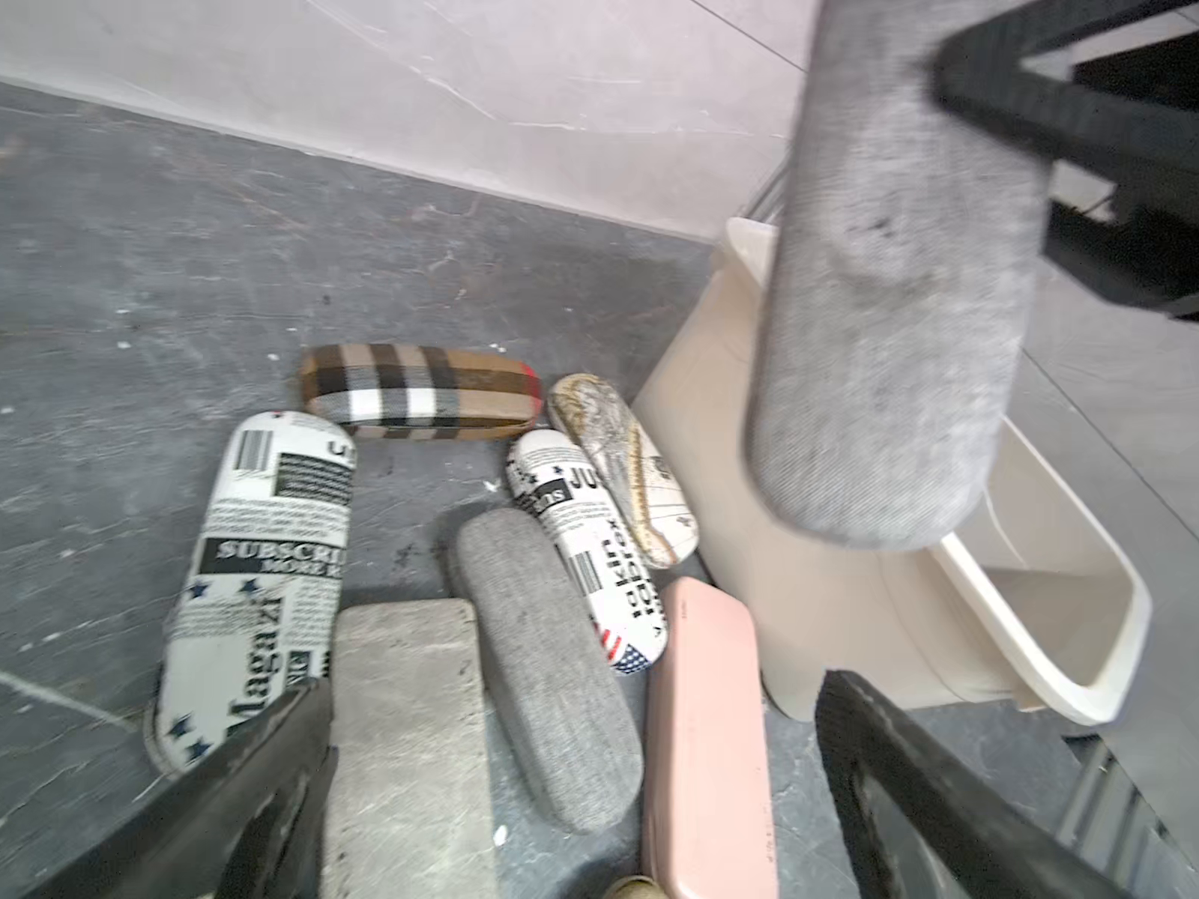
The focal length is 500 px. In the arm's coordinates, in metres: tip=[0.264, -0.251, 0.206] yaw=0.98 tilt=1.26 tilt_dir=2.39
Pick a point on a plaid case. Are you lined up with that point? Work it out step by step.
Plaid case: at (408, 391)
Where the gripper would land if lowered straight down: (397, 826)
Error right in the picture ≈ -0.046 m, ignoring height (the point only appears right of the landing spot because of the viewpoint)
Error up in the picture ≈ 0.204 m
Picture right, in the arm's axes = (cos(yaw), sin(yaw)) = (cos(0.98), sin(0.98)) = (0.557, 0.830)
Picture up, in the arm's axes = (-sin(yaw), cos(yaw)) = (-0.830, 0.557)
Move = error right * picture right + error up * picture up = -0.046 * (0.557, 0.830) + 0.204 * (-0.830, 0.557) = (-0.195, 0.075) m
New position = tip + move = (0.264, -0.251) + (-0.195, 0.075) = (0.069, -0.176) m
Length of the move = sqrt((-0.195)^2 + 0.075^2) = 0.209 m
Lined up (within 0.02 m)? 0.209 >= 0.02, so no
